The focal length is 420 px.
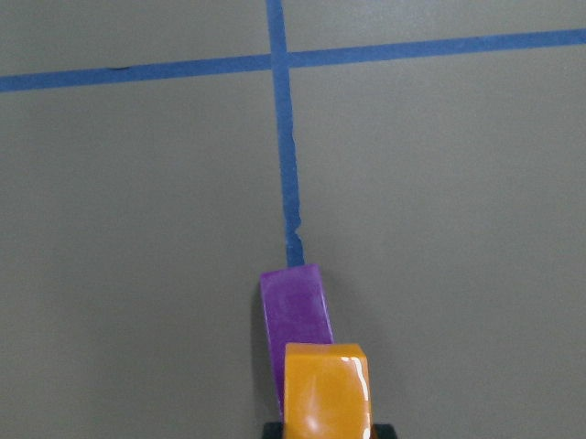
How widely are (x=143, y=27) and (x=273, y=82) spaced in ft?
0.29

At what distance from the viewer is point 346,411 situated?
15.4 cm

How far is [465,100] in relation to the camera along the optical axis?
25.1cm

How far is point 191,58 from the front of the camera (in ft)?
0.84

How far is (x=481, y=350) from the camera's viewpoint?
0.762 ft

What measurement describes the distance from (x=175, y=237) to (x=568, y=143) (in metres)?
0.23

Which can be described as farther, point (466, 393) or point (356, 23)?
point (356, 23)

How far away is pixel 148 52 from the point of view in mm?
256

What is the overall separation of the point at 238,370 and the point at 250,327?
0.02 metres

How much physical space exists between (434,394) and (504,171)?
132mm

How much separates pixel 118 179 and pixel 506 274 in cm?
22.8

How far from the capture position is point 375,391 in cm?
23.0

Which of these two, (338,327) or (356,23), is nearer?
(338,327)

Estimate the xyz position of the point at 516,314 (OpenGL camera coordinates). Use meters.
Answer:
(0.124, -0.053, -0.235)

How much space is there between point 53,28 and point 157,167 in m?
0.11

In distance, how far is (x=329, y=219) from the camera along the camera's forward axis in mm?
242

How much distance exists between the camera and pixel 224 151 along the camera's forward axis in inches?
9.74

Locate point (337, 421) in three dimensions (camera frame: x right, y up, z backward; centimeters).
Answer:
(1.6, -7.3, -15.3)

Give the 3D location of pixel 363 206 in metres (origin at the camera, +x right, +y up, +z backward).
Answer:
(0.040, 0.007, -0.243)

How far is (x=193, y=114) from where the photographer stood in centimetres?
25.0
